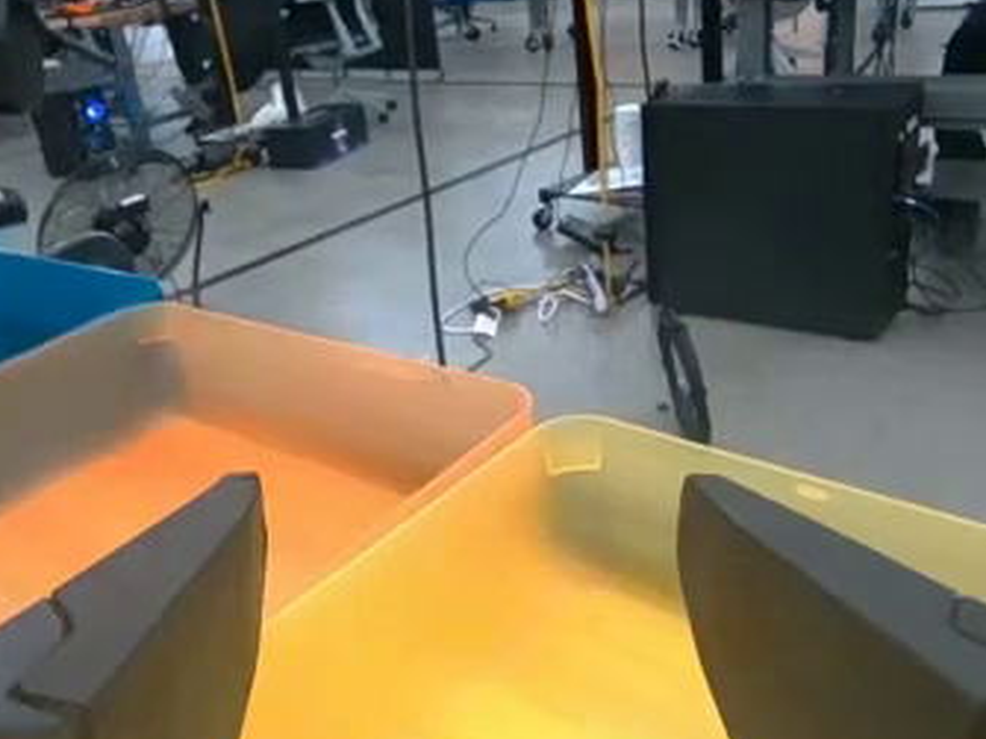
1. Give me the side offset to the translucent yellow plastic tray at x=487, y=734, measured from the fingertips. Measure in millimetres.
right 20 millimetres
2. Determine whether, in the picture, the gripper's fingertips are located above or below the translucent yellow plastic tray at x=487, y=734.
above
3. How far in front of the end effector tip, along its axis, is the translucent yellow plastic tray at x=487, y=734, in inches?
5.6 inches
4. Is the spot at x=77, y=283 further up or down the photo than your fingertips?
up
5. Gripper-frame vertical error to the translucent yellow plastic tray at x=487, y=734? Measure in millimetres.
down 160 millimetres
